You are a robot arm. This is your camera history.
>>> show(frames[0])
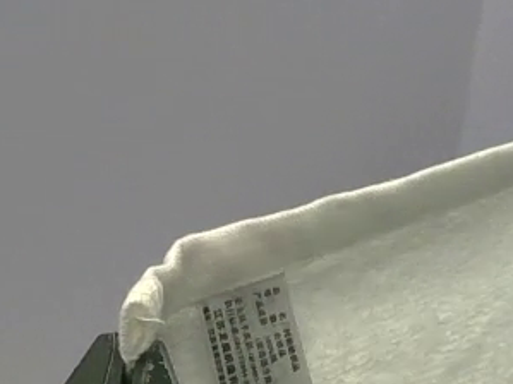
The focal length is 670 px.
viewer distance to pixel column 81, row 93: 23 inches
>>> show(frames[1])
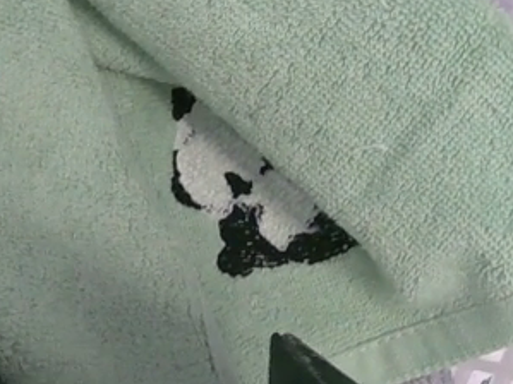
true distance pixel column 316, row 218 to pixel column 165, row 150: 2 inches
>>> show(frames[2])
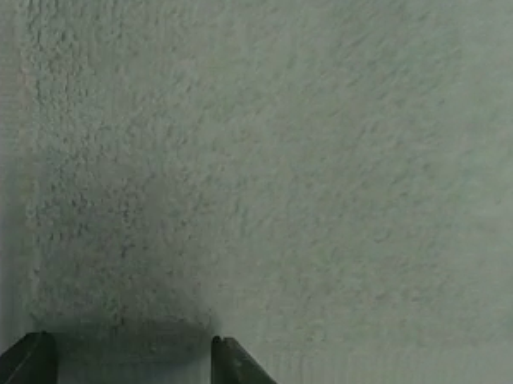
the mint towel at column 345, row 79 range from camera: 6 inches
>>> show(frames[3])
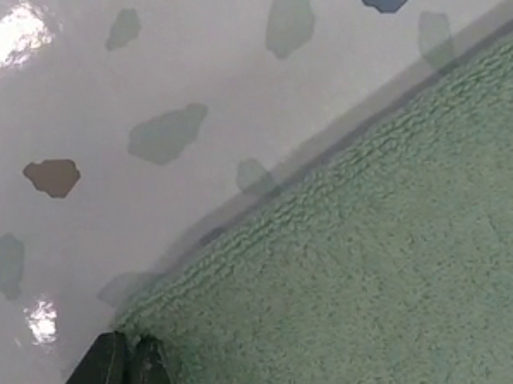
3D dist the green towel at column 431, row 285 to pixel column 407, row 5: 2 inches
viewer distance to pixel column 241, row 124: 5 inches
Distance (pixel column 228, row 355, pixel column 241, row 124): 2 inches
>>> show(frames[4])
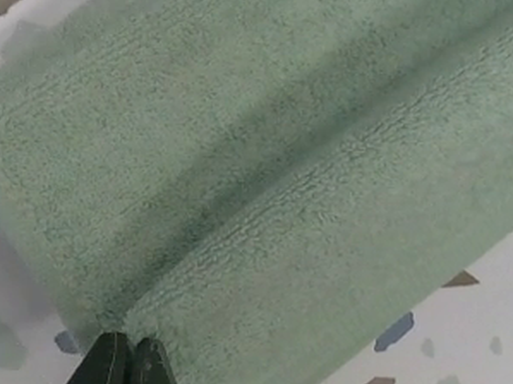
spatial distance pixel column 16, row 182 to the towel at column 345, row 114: 4 inches
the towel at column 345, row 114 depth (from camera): 8 inches
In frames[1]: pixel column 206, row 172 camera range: 7 inches
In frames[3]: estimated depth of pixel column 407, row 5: 5 inches
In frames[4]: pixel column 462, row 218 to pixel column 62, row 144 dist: 5 inches
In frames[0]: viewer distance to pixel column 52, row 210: 24 inches
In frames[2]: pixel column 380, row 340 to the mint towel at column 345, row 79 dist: 3 inches
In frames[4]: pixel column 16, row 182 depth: 7 inches
